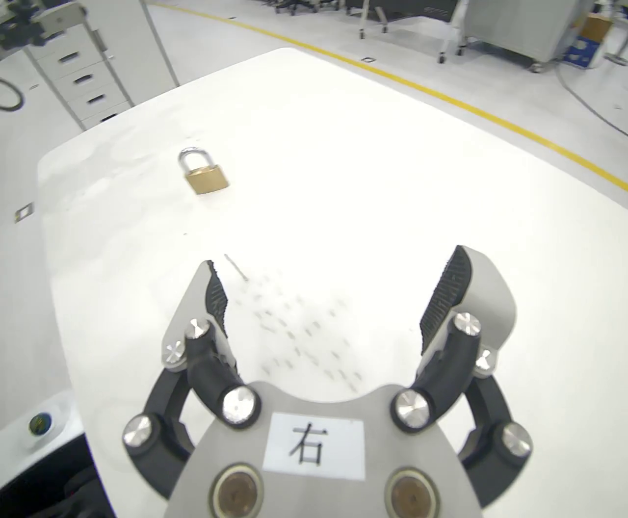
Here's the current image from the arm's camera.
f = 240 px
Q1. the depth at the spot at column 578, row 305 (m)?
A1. Maybe 0.207 metres.

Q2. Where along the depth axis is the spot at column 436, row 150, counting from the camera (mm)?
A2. About 332 millimetres.

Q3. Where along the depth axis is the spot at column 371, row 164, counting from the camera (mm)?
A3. Approximately 324 millimetres.

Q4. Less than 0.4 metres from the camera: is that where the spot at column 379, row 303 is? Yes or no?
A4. Yes

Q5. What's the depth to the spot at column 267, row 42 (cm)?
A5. Its depth is about 272.5 centimetres.

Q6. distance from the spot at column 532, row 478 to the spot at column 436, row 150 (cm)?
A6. That's roughly 35.5 centimetres.

